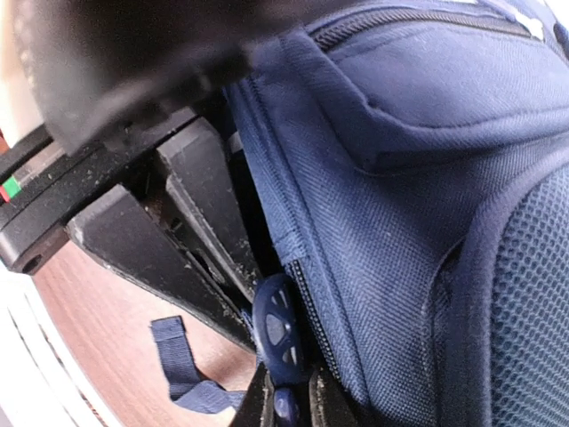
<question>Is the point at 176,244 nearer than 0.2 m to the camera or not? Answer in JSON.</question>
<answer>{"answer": true}</answer>
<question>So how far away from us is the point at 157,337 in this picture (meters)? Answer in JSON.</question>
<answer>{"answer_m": 0.195}</answer>
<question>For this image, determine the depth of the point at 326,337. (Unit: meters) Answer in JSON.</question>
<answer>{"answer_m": 0.077}</answer>
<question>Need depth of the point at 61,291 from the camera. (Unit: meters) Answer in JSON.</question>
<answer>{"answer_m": 0.195}</answer>
